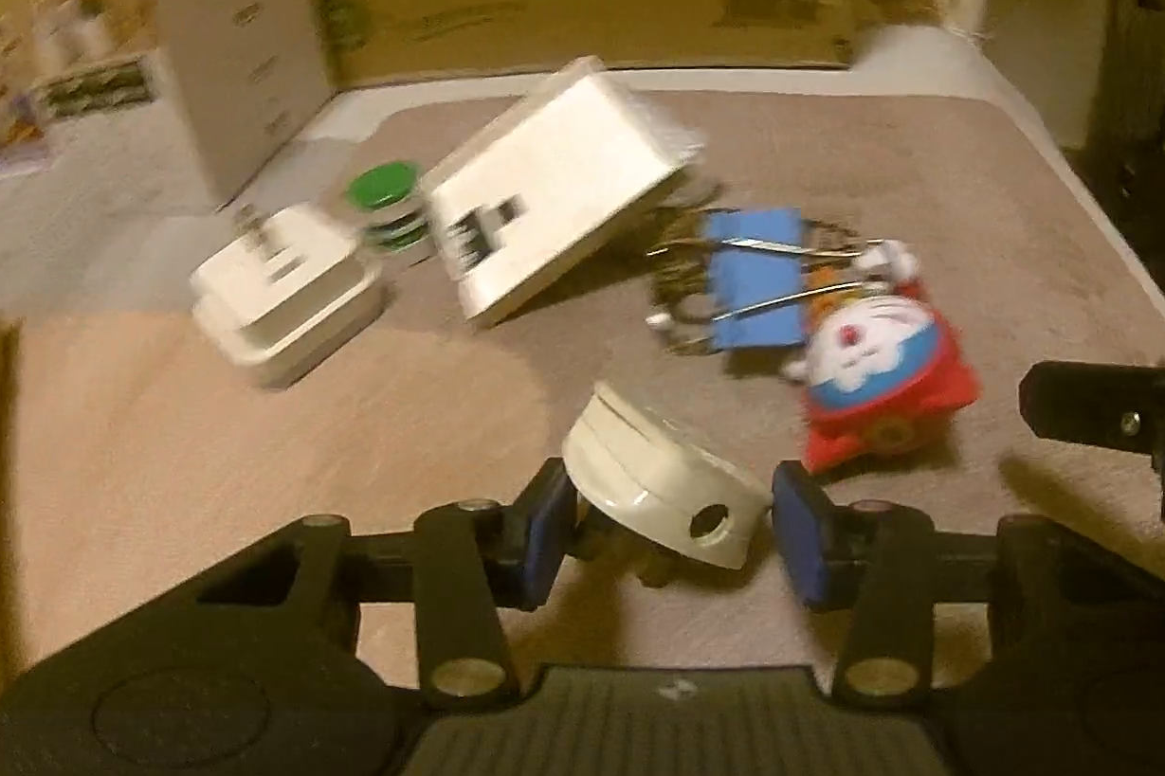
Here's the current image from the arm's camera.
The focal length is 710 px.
Does a push to the right in the image carry the white charger block at pixel [283, 300] away from or toward the blue binder clip?
toward

A horizontal scan of the image sees the blue binder clip before the white charger block at pixel [283, 300]. At which edge, left or right, does the scan finish?
left

